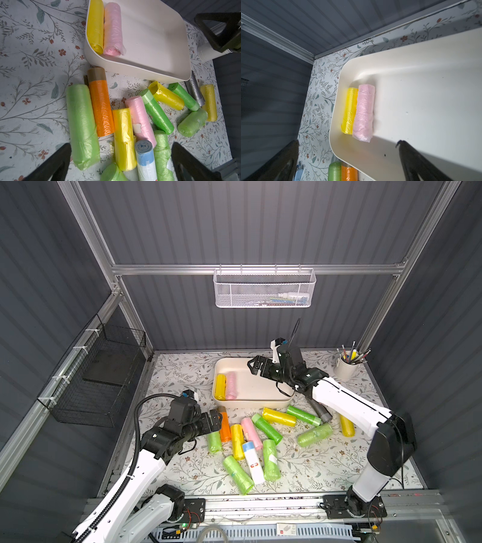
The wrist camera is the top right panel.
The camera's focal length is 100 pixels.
The left-right offset of the pink roll seen at (364, 113) with respect to the end effector is 38 mm to the right.
To be level with the pink roll seen at (364, 113), the gripper must still advance 148 mm.
I need to move sideways to line up with the yellow roll seen at (349, 109), and the move is 3 mm to the left.
